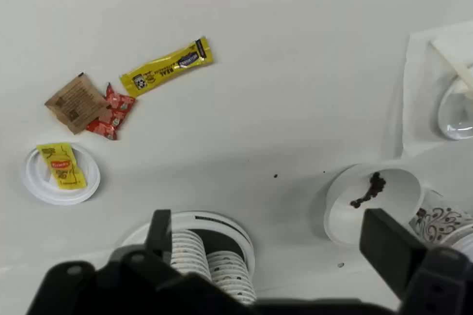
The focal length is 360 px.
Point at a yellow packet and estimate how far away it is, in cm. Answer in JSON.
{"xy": [167, 67], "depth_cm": 40.4}
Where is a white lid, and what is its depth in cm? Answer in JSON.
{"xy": [34, 178], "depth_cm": 45.9}
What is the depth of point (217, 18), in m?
0.393
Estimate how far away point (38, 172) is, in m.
0.458
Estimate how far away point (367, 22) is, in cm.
42.2
